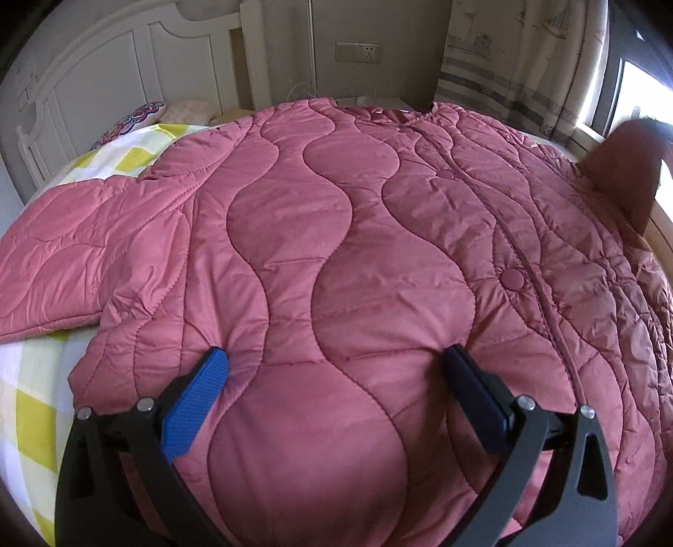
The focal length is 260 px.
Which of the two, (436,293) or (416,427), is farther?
(436,293)

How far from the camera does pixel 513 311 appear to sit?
0.109m

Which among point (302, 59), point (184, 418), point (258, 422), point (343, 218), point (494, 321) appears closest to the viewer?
point (184, 418)

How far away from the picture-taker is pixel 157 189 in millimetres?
164

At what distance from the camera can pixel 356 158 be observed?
0.199 metres

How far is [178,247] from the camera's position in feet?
0.435

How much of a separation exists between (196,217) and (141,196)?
6.7cm

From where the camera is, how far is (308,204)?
0.526 ft

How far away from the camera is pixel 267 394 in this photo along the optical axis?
93 millimetres

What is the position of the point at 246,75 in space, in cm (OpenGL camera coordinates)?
(-34.5, 77.5, -73.6)

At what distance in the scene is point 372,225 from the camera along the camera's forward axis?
149 millimetres

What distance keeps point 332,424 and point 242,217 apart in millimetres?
127

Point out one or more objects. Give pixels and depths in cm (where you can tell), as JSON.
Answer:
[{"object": "wall socket", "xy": [357, 51]}, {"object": "patterned curtain", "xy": [518, 55]}, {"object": "pink quilted jacket", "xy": [357, 253], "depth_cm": 13.6}, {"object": "yellow-and-white checked sheet", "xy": [30, 421]}, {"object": "bright window", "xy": [644, 97]}, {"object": "garment", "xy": [622, 169]}]

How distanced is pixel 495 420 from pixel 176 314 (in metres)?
0.139

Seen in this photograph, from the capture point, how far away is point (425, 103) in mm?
931

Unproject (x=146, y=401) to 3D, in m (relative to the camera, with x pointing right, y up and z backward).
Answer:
(-0.063, -0.042, -0.062)

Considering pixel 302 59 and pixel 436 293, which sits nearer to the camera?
pixel 436 293

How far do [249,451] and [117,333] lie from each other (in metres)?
0.089
